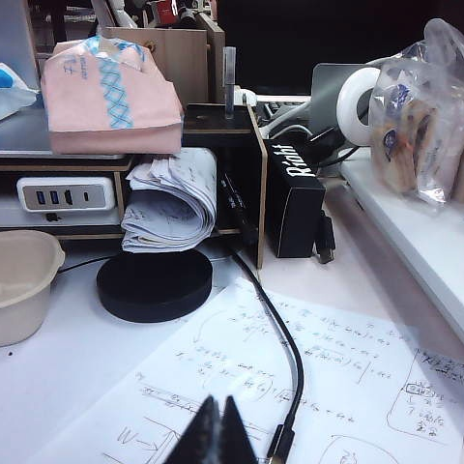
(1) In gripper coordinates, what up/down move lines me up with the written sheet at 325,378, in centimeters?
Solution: Down 17 cm
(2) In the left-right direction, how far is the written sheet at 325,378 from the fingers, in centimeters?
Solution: Right 5 cm
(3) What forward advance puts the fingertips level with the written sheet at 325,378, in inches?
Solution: 6 in
